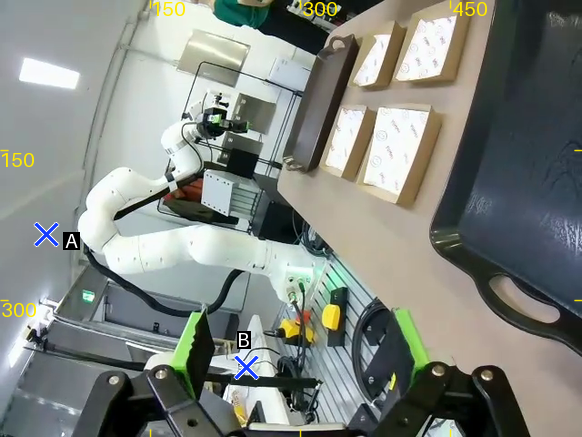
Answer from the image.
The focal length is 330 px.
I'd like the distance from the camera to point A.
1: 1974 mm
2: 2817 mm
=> 2: 2817 mm
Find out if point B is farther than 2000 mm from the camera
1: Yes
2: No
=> 2: No
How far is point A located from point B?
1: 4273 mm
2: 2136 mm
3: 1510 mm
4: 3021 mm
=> 4: 3021 mm
